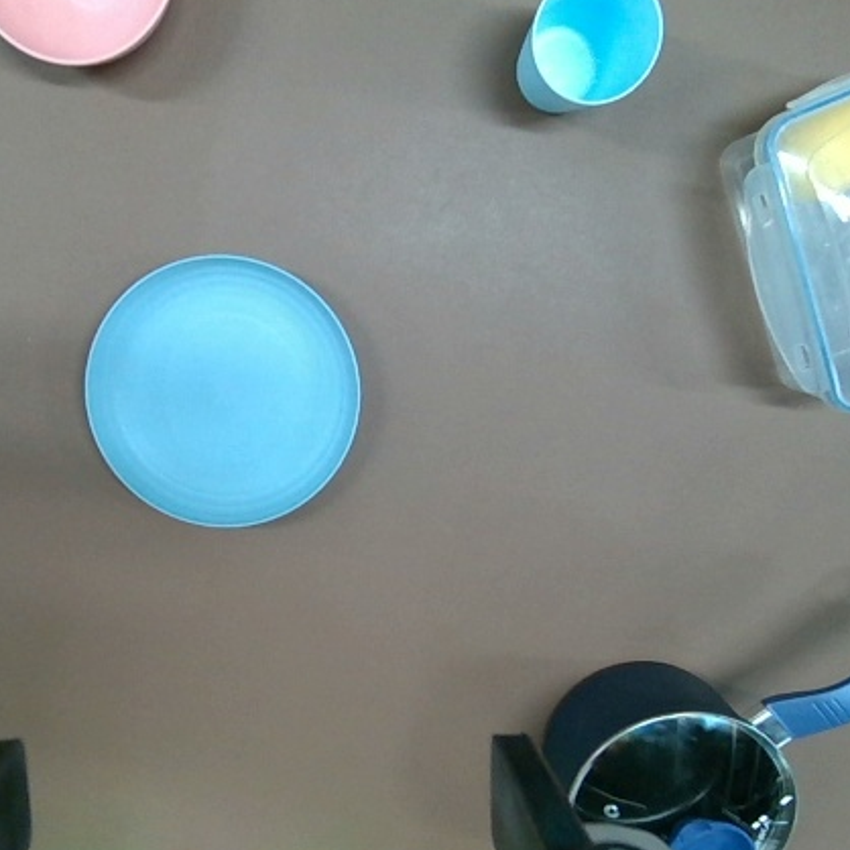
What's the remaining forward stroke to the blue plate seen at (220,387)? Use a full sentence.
The along-axis distance from the fingertips to the blue plate works out to 43.6 cm.
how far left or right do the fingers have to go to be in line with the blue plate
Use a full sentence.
The lateral shift required before the jaws line up with the blue plate is 5.5 cm left.
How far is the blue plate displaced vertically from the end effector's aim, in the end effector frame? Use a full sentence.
Seen from the wrist camera, the blue plate sits off the gripper axis vertically, at 6.5 cm up.
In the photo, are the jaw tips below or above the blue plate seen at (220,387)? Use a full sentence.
In the photo, the jaw tips are below the blue plate seen at (220,387).
